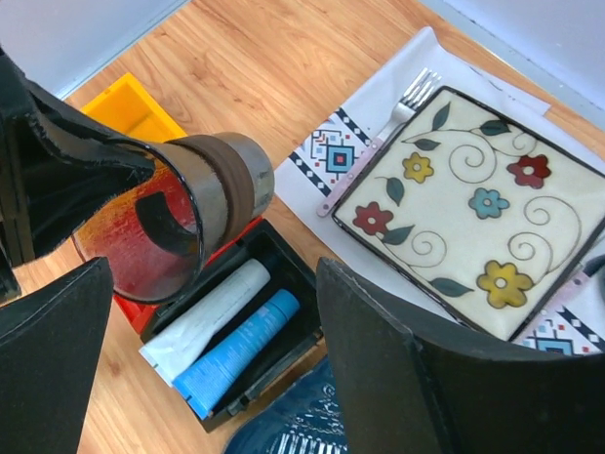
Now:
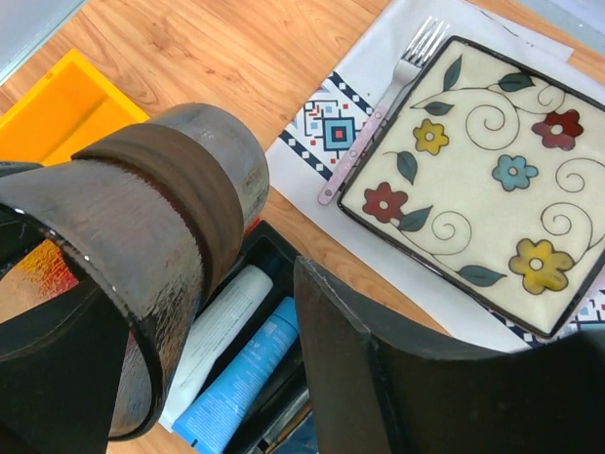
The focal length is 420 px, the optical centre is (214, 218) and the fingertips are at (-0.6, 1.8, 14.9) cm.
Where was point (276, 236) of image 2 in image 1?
[278, 237]
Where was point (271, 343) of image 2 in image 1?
[263, 323]
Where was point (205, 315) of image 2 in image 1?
[210, 294]
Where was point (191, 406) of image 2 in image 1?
[190, 367]
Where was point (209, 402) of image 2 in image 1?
[205, 366]
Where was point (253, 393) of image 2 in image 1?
[243, 363]
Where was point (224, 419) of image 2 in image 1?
[216, 381]
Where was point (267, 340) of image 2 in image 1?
[260, 321]
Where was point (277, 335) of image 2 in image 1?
[268, 318]
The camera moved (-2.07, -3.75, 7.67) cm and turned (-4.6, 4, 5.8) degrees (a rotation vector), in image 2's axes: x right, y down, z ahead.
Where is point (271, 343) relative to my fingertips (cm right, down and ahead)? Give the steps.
Same point in image 1: (263, 323)
Lens distortion: small
With the camera's turn undone = (263, 323) rotated by (4.6, -4, -5.8) degrees = (241, 283)
Disparity in y = 283 − 343 = -60 px
Pixels from centre = 283 − 218 = 65 px
Depth = (focal length × move down − pixels from centre × move ahead) ÷ disparity = (420 × (-3.75) − 65 × 7.67) ÷ (-60) = (-1575 − 498.55) ÷ (-60) = -2073.55 ÷ (-60) = 34.6 cm
Right of the camera = (x − centre x) × depth ÷ focal length = (271 − 214) × 34.6 ÷ 420 = 4.7 cm
Down from the camera = (y − centre y) × depth ÷ focal length = (343 − 218) × 34.6 ÷ 420 = 10.3 cm
Offset = (right, down, depth) − fingertips = (4.7, 10.3, 34.6) − (-0.6, 1.8, 14.9) = (5.3, 8.5, 19.7) cm
Is that point where the fingertips would close? no
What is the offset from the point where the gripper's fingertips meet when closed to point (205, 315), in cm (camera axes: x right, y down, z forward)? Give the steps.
Same point in image 1: (210, 294)
Lens distortion: small
With the camera's turn undone = (210, 294) rotated by (4.6, -4, -5.8) degrees = (187, 261)
Disparity in y = 261 − 315 = -54 px
Pixels from centre = 261 − 218 = 43 px
Depth = (focal length × move down − pixels from centre × move ahead) ÷ disparity = (420 × (-3.75) − 43 × 7.67) ÷ (-54) = (-1575 − 329.81) ÷ (-54) = -1904.81 ÷ (-54) = 35.3 cm
Right of the camera = (x − centre x) × depth ÷ focal length = (205 − 214) × 35.3 ÷ 420 = -0.8 cm
Down from the camera = (y − centre y) × depth ÷ focal length = (315 − 218) × 35.3 ÷ 420 = 8.2 cm
Offset = (right, down, depth) − fingertips = (-0.8, 8.2, 35.3) − (-0.6, 1.8, 14.9) = (-0.2, 6.4, 20.4) cm
Is that point where the fingertips would close? no
